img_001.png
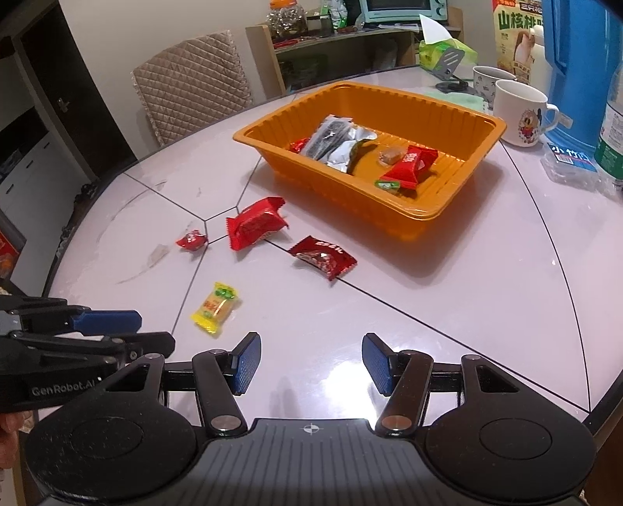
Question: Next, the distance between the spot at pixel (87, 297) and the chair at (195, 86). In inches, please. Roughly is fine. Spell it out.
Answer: thirty-nine inches

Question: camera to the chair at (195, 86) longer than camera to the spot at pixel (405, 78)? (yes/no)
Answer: yes

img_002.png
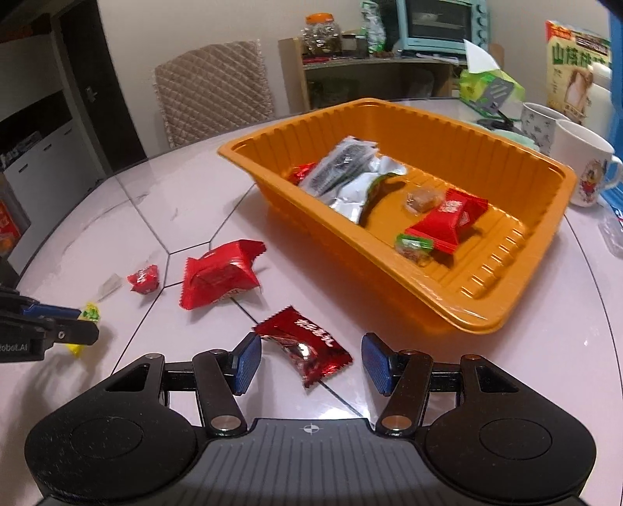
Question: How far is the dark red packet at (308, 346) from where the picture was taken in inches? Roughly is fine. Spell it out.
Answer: six inches

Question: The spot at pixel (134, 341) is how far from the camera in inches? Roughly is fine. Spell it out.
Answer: eight inches

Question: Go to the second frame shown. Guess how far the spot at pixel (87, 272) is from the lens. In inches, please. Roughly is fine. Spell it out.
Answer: eleven inches

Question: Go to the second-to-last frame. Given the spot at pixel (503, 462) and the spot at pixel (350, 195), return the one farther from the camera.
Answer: the spot at pixel (350, 195)

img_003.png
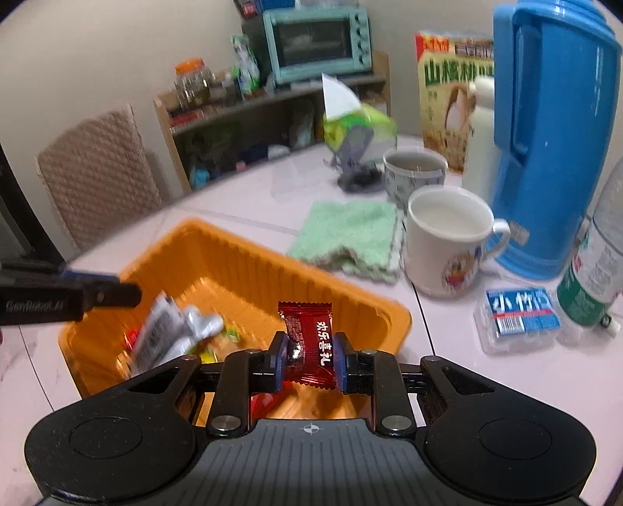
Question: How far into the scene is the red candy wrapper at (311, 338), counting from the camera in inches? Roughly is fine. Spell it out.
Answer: six inches

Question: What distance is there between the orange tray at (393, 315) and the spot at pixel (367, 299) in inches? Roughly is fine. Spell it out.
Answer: one inch

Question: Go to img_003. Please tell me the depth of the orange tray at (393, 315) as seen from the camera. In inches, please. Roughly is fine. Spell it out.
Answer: eight inches

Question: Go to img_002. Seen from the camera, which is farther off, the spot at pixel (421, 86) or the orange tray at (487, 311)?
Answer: the spot at pixel (421, 86)

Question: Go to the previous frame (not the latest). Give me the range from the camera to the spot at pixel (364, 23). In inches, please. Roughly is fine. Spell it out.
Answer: thirty-six inches

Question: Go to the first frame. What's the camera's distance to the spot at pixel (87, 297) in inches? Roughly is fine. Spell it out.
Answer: thirteen inches

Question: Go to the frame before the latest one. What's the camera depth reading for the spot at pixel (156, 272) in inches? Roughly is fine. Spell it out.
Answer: nine inches

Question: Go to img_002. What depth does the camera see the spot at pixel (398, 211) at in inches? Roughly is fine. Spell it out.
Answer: ten inches

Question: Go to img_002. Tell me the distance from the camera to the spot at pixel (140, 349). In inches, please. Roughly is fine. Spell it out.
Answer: seven inches

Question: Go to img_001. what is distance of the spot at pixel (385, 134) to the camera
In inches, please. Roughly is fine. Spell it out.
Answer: fifteen inches

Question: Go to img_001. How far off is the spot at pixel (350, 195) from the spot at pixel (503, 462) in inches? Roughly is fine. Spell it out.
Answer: ten inches

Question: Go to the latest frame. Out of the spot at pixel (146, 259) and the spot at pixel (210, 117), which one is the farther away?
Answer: the spot at pixel (210, 117)

